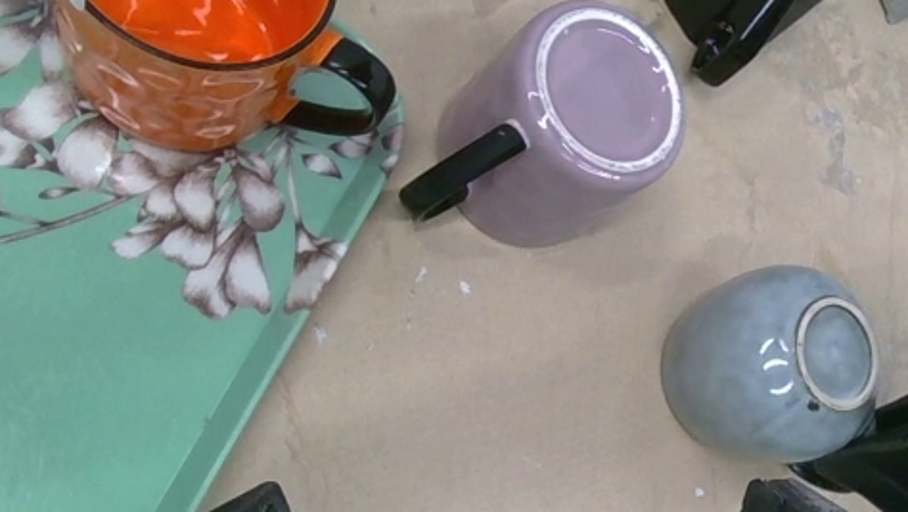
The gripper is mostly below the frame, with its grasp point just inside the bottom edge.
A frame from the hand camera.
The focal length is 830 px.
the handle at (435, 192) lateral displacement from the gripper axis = Left: 4.9 cm
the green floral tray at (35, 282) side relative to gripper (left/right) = Left
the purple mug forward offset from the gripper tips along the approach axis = 20.3 cm
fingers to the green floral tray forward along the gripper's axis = 14.0 cm
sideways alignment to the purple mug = Right: 0.2 cm
